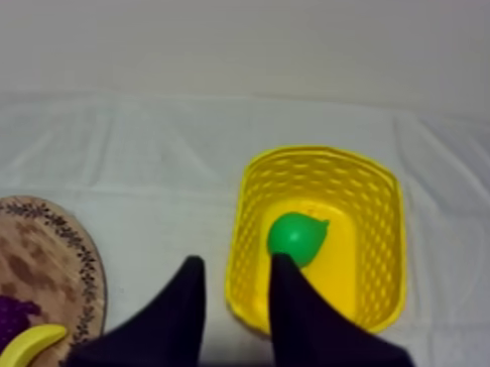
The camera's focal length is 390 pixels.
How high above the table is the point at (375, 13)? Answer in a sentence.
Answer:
It's 16.6 cm up.
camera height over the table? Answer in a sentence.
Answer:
The camera is at 45.6 cm.
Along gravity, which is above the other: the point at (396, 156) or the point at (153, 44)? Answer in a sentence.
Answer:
The point at (153, 44) is higher.
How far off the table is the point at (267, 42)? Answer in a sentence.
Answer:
It's 9.8 cm up.
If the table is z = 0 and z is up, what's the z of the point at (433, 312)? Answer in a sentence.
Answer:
It's 0.0 cm up.
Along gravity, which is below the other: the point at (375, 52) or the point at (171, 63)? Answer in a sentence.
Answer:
It's the point at (171, 63).
